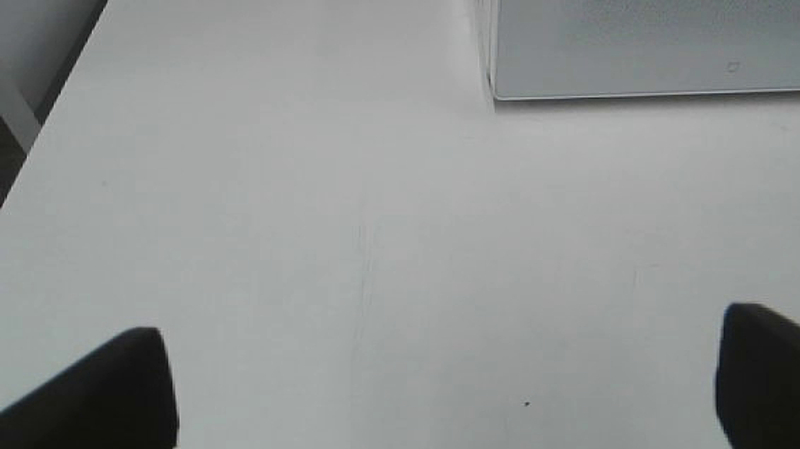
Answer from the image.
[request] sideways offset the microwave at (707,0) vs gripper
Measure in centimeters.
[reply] 17.9 cm to the right
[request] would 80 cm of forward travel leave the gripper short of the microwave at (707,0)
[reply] no
